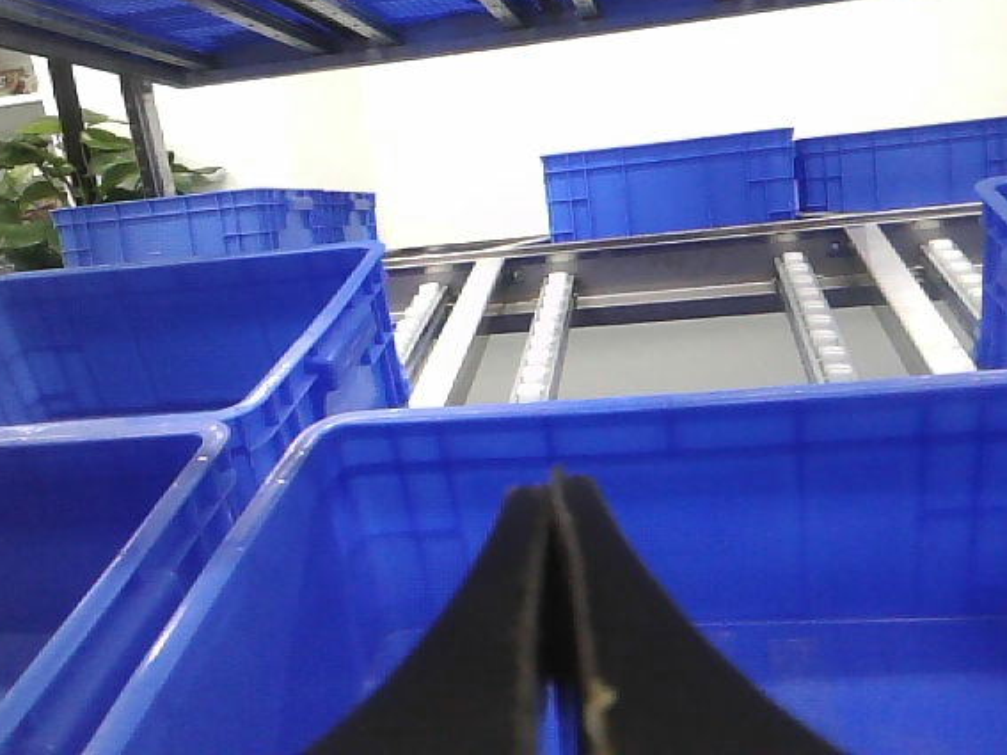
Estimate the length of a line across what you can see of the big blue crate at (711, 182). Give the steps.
Physical size: about 42.4 cm
Opposite edges: (547, 200), (793, 173)
Apparent size = sqrt((793 - 547)^2 + (200 - 173)^2) = 247 px
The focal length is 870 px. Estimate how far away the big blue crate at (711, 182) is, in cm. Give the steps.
Distance from the camera = focal length * physical size / apparent size = 870 * 42.4 / 247 = 149.3 cm
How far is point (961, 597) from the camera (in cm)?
51.6
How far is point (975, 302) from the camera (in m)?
0.907
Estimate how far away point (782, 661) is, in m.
0.513
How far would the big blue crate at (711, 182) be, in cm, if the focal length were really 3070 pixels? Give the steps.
Distance from the camera = focal length * physical size / apparent size = 3070 * 42.4 / 247 = 527.0 cm
